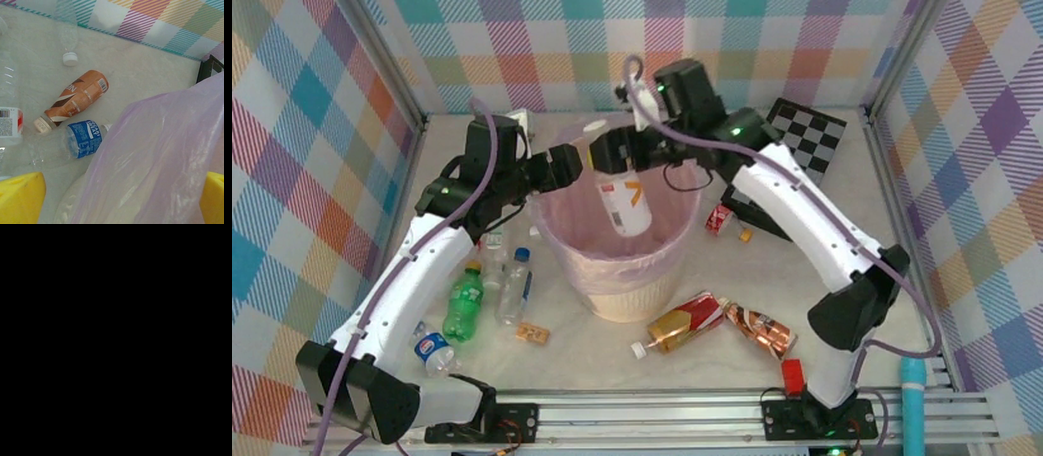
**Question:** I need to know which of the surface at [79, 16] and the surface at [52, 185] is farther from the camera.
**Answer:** The surface at [79, 16]

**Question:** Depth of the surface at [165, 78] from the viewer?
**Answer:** 545mm

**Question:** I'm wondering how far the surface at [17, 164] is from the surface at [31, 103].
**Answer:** 118mm

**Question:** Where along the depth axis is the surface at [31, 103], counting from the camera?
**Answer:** 364mm

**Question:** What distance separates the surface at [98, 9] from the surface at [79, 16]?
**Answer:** 56mm

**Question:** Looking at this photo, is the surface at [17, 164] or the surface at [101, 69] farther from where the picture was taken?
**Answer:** The surface at [101, 69]

